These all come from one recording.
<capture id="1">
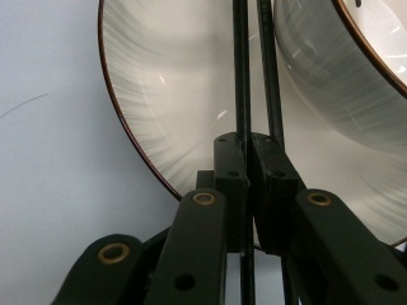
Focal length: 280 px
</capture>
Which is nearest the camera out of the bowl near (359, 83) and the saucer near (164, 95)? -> the bowl
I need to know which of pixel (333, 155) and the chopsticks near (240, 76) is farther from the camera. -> pixel (333, 155)
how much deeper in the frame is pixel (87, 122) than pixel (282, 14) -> roughly 2.9 centimeters
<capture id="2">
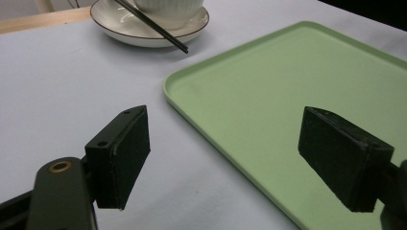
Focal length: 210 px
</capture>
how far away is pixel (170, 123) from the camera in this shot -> roughly 21.9 centimeters
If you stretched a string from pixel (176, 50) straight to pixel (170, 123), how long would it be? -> roughly 14.5 centimeters
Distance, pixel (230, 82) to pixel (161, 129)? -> roughly 11.1 centimeters
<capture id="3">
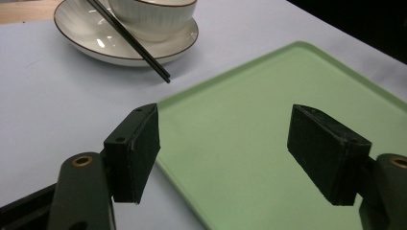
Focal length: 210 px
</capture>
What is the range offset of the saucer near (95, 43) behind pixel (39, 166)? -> roughly 10.0 centimeters
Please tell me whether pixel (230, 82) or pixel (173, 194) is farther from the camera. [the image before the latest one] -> pixel (230, 82)
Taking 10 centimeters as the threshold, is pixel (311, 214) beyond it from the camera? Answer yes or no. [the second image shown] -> yes
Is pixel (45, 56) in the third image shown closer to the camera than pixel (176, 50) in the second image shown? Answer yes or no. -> yes
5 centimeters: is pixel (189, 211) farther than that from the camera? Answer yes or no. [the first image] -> yes
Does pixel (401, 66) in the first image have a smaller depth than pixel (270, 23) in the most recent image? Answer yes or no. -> yes
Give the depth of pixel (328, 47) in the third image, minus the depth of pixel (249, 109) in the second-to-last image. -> 19.9 centimeters
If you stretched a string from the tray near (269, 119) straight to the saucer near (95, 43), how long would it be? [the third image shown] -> roughly 24.0 centimeters
